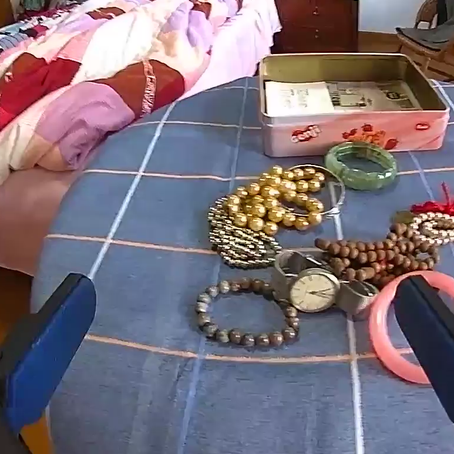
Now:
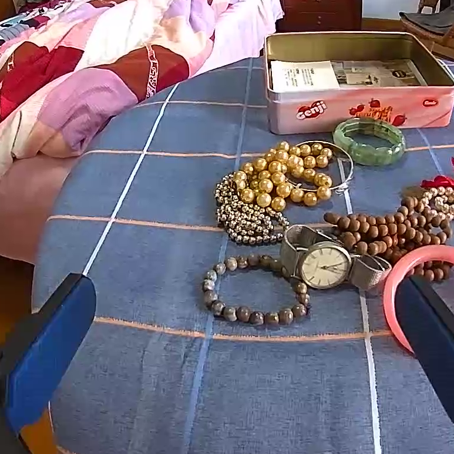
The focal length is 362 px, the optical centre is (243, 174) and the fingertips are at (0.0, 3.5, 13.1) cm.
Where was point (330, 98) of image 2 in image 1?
[323, 122]
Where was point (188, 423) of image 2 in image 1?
[181, 438]
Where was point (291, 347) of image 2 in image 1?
[280, 368]
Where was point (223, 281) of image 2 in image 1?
[215, 303]
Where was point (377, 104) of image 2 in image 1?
[370, 128]
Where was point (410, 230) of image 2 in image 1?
[398, 256]
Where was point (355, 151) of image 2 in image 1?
[346, 175]
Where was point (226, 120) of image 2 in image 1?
[221, 142]
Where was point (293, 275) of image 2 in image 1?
[283, 298]
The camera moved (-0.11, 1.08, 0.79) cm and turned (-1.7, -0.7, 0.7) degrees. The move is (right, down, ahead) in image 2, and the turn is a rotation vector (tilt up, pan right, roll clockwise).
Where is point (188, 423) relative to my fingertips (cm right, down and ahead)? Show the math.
Same point in image 1: (181, 438)
Lens distortion: too large to triangulate
Depth by eye: about 14.9 cm
Right of the camera: about -2.8 cm
Down from the camera: about 12.5 cm
From the fingertips = (right, down, depth) - fingertips = (-2.8, 12.5, 14.9) - (0.0, 3.5, 13.1) = (-2.8, 9.0, 1.8) cm
Between the fingers? no
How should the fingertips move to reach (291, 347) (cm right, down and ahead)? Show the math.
Same point in image 1: (280, 368)
Lens distortion: too large to triangulate
Depth by eye: about 18.4 cm
Right of the camera: about 2.6 cm
Down from the camera: about 9.6 cm
From the fingertips = (right, down, depth) - fingertips = (2.6, 9.6, 18.4) - (0.0, 3.5, 13.1) = (2.6, 6.1, 5.3) cm
Between the fingers? no
